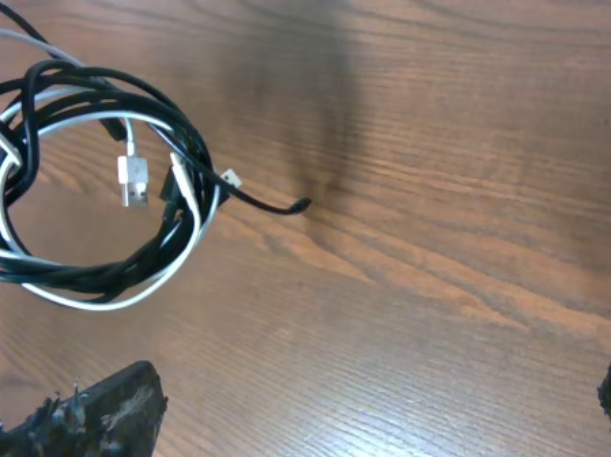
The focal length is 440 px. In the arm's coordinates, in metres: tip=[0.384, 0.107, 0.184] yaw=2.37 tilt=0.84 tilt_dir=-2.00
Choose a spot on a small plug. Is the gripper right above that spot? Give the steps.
Small plug: at (132, 178)
Going straight down, the gripper lands at: (484, 404)
Error right in the image ~ -0.146 m
Error up in the image ~ 0.104 m
Image right, in the arm's axes = (cos(yaw), sin(yaw)) = (cos(2.37), sin(2.37)) = (-0.717, 0.697)
Image up, in the arm's axes = (-sin(yaw), cos(yaw)) = (-0.697, -0.717)
Move = error right * image right + error up * image up = -0.146 * (-0.717, 0.697) + 0.104 * (-0.697, -0.717) = (0.032, -0.176) m
Goal = tip + move = (0.384, 0.107) + (0.032, -0.176) = (0.416, -0.069) m
Distance to move = sqrt(0.032**2 + (-0.176)**2) = 0.179 m
Lined up (within 0.02 m)? 0.179 >= 0.02, so no
